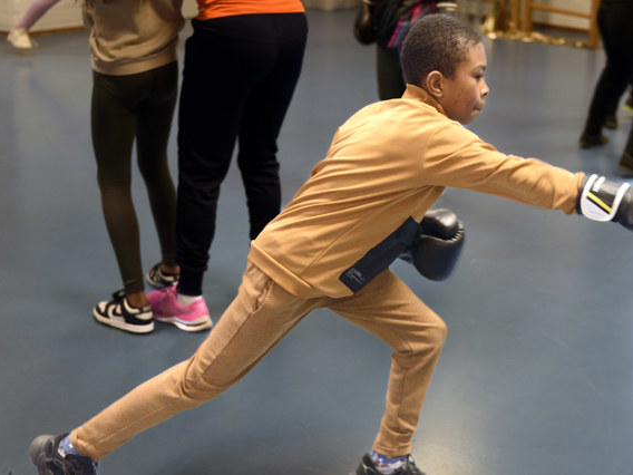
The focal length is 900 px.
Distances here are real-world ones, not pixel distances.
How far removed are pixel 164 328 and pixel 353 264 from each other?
4.09 feet

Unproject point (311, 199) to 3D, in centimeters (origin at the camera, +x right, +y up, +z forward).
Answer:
(-1, 7, 171)

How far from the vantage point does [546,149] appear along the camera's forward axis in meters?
4.49

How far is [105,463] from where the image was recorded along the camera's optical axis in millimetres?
2145

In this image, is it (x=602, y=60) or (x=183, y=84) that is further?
(x=602, y=60)

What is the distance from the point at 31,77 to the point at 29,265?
322 centimetres

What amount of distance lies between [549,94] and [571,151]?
1.37m

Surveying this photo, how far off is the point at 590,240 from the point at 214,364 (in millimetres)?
2049

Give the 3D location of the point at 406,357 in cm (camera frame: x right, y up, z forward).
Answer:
(19, -25, 187)

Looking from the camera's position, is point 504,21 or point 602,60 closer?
point 602,60

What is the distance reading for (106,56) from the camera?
8.27ft

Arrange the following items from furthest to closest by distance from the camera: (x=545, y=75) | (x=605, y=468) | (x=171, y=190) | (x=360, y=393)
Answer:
(x=545, y=75)
(x=171, y=190)
(x=360, y=393)
(x=605, y=468)

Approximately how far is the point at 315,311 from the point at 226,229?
2.58 ft

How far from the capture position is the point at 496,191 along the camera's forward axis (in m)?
1.57

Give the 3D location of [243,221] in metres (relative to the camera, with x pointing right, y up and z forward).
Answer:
(-0.29, 0.06, 3.61)

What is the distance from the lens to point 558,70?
6520 mm

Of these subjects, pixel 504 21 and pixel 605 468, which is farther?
pixel 504 21

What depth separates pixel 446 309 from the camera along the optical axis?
2854 mm

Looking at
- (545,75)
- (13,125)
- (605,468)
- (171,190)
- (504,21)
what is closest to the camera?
(605,468)

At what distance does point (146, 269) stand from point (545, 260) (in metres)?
1.41

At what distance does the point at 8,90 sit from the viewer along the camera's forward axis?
576 centimetres

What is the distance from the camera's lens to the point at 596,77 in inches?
246

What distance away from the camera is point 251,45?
2.45 meters
